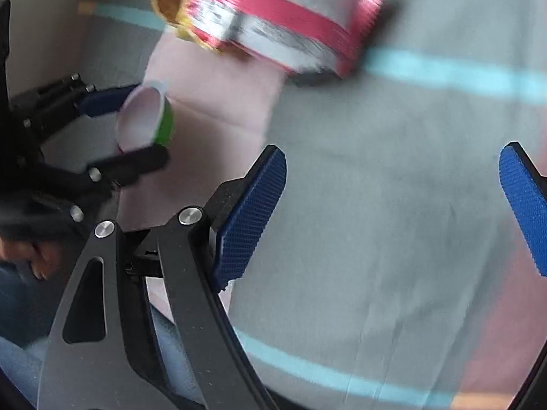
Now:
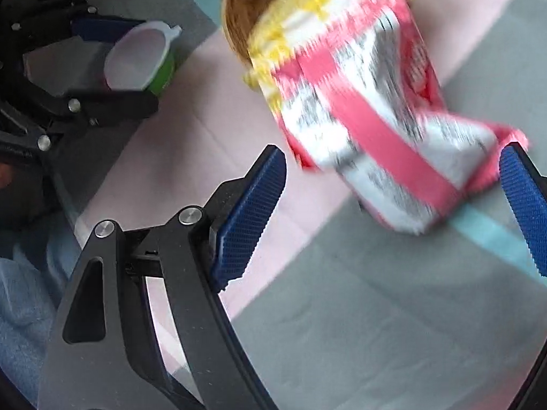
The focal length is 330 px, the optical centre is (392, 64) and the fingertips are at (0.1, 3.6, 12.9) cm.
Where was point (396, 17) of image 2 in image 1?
out of view
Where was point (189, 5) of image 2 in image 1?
[141, 31]
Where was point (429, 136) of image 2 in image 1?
out of view
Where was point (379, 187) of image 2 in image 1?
[264, 35]
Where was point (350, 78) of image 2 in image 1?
out of view
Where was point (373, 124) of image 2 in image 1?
out of view
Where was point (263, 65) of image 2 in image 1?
[184, 18]
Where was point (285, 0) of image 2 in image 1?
out of view
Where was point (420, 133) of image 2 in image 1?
out of view
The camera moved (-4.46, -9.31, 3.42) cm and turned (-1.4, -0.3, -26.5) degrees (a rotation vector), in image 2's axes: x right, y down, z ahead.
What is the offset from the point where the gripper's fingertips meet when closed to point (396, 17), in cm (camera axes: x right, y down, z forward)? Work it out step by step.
Same point in image 1: out of view, so can't triangulate
Depth ≈ 13.2 cm
Right of the camera = (x - centre x) × depth / focal length = (396 - 392) × 13.2 / 330 = 0.2 cm
Down from the camera = (y - centre y) × depth / focal length = (17 - 64) × 13.2 / 330 = -1.9 cm
Offset = (right, down, depth) - fingertips = (0.2, -1.9, 13.2) - (0.1, 3.6, 12.9) = (0.1, -5.5, 0.3) cm
Between the fingers? no
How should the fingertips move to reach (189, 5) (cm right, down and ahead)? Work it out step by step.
Same point in image 1: (141, 31)
Lens distortion: too large to triangulate
Depth ≈ 19.8 cm
Right of the camera ≈ -14.4 cm
Down from the camera ≈ -4.2 cm
Offset = (right, down, depth) - fingertips = (-14.4, -4.2, 19.8) - (0.1, 3.6, 12.9) = (-14.5, -7.8, 6.9) cm
Between the fingers? no
